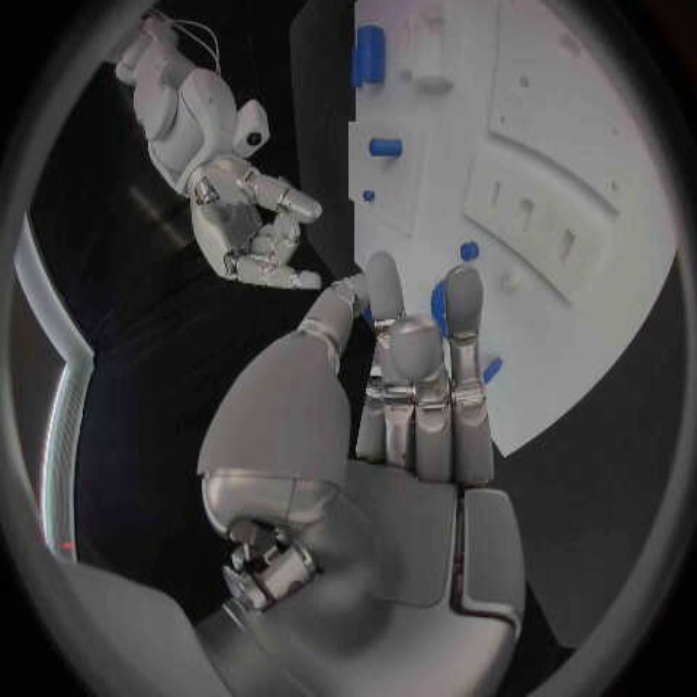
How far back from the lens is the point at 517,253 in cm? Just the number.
11.5

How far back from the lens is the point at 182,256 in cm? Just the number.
116.6

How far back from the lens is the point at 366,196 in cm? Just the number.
24.4

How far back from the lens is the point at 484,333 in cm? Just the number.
17.8

